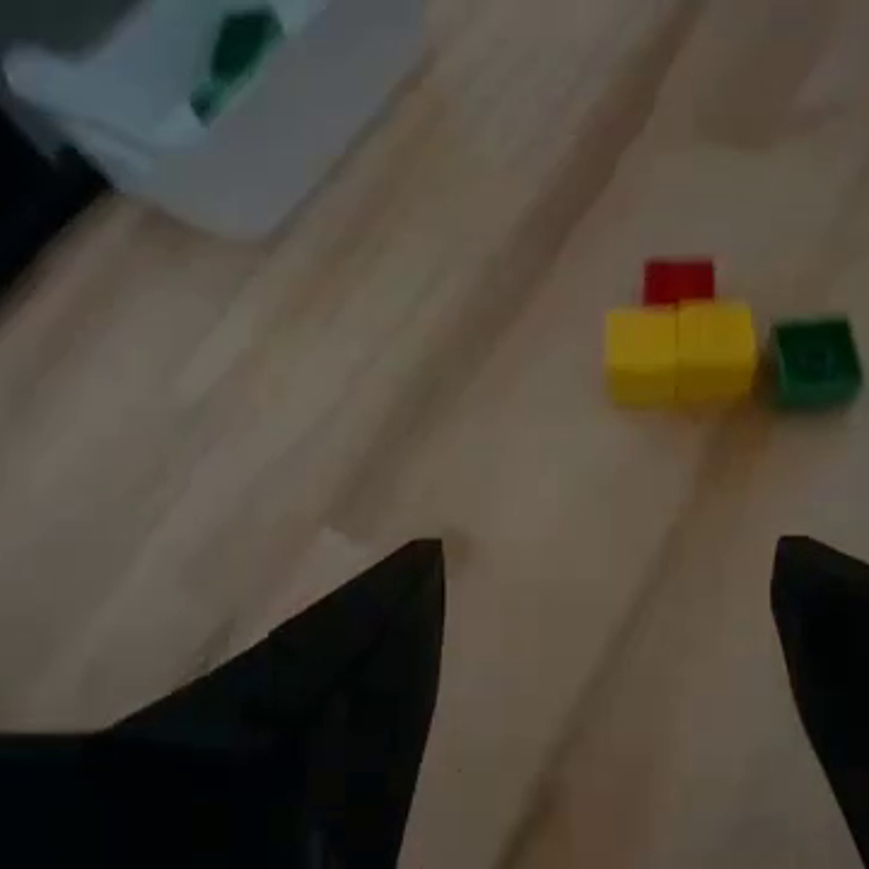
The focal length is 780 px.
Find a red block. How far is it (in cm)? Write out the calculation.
Location: (679, 278)
Edge pixels: (645, 282), (713, 282)
Size in the image = 713 - 645 = 68 px
Actual size: about 3.0 cm
Distance = focal length * actual size / size in the image = 780 * 3.0 / 68 = 34.4 cm
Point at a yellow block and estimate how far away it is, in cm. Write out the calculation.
Location: (643, 327)
Edge pixels: (642, 307), (642, 404)
Size in the image = 404 - 307 = 97 px
Actual size: about 4.1 cm
Distance = focal length * actual size / size in the image = 780 * 4.1 / 97 = 33.0 cm
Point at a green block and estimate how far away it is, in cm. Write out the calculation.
Location: (819, 377)
Edge pixels: (812, 321), (823, 410)
Size in the image = sqrt((823 - 812)^2 + (410 - 321)^2) = 90 px
Actual size: about 3.8 cm
Distance = focal length * actual size / size in the image = 780 * 3.8 / 90 = 32.9 cm
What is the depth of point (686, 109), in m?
0.425
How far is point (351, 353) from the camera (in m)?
0.382
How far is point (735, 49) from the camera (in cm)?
44.2
